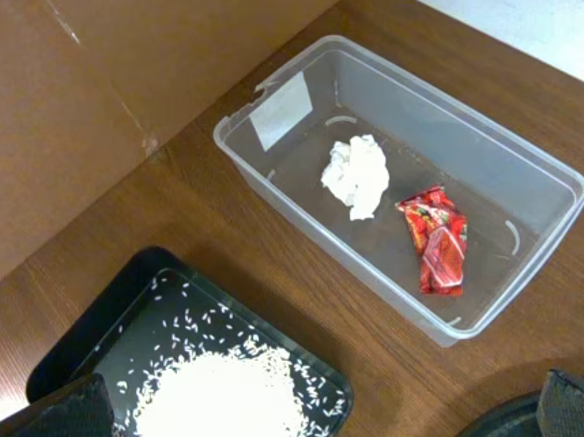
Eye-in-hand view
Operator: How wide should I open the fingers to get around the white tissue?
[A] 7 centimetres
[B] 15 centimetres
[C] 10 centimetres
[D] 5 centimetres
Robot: [A]
